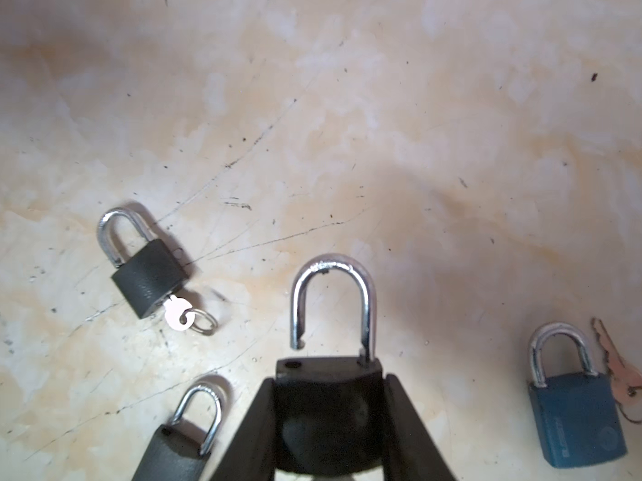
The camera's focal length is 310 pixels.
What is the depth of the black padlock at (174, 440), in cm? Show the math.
Actual size ≈ 3.1 cm
Edges: (155, 431), (208, 457)
Size in the image = √((208 - 155)² + (457 - 431)²) = 59 px
Distance from the camera = focal length × actual size / size in the image = 310 × 3.1 / 59 = 16.3 cm
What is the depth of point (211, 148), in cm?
18.4
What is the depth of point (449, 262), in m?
0.17
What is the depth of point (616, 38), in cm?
17.9
